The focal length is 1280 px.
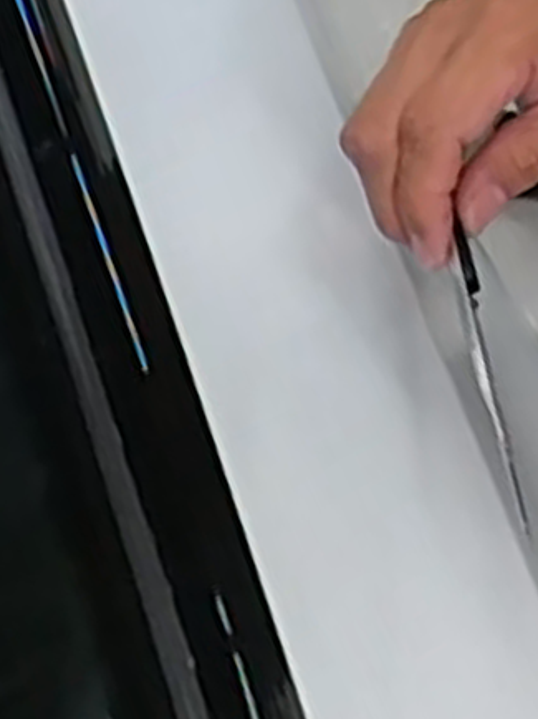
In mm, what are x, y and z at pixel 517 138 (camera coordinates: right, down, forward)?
(74, -65, 371)

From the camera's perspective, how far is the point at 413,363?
45.4cm

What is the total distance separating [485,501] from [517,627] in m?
0.043

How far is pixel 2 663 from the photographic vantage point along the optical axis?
63.8 centimetres

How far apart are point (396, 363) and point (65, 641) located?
0.936ft

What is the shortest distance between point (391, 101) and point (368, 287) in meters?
0.101

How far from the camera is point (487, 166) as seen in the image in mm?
372

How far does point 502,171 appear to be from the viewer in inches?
14.63

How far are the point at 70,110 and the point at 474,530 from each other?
197 mm

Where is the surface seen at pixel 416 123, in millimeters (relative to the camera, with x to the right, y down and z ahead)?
(42, -67, 356)

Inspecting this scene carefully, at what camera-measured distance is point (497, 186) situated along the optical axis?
1.220ft

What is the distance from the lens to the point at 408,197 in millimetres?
361

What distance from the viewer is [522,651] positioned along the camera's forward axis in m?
0.438

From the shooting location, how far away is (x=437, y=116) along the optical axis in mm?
353

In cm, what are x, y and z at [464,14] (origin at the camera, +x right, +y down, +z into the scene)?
(5.7, -10.1, 36.3)

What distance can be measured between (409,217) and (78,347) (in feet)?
0.349

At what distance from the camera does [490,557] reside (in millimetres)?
445
